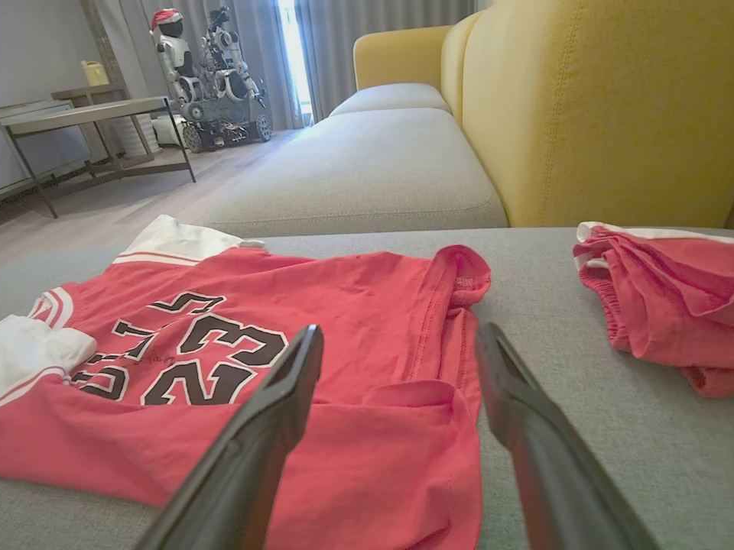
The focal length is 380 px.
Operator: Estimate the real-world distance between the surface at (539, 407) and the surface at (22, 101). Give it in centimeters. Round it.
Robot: Around 338 cm.
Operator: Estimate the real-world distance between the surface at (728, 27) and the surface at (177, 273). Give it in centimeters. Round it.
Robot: Around 68 cm.
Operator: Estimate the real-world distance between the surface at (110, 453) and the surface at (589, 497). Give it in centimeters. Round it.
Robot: Around 23 cm.
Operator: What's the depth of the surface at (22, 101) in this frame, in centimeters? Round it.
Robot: Around 244 cm.
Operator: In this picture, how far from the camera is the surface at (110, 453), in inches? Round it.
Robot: Around 8 in.
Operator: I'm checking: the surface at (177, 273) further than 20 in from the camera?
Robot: No.
